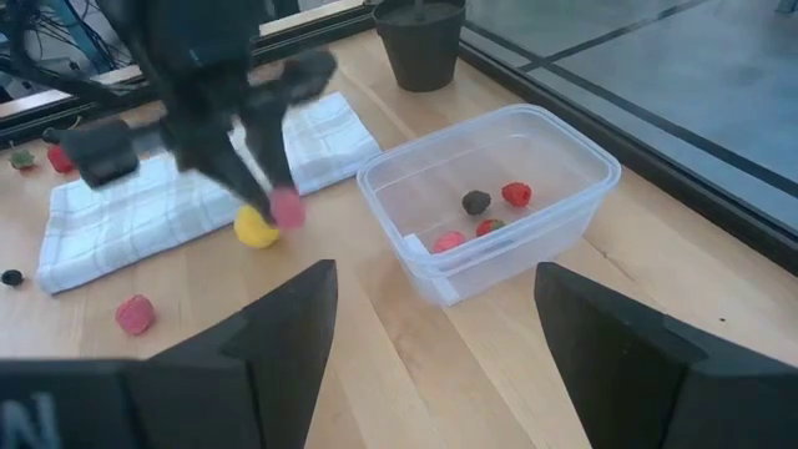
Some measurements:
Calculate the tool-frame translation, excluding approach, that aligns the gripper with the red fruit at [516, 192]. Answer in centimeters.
Right 10 cm; down 5 cm.
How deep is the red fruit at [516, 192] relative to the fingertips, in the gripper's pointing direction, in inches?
11 in.
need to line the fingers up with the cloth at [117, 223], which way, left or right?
Left.
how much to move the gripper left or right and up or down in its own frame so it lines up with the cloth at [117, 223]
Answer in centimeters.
Left 31 cm; down 9 cm.
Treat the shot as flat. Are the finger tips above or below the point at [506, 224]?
Below.
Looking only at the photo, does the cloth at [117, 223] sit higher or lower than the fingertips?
Higher.
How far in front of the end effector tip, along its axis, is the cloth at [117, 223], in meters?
0.30 m.
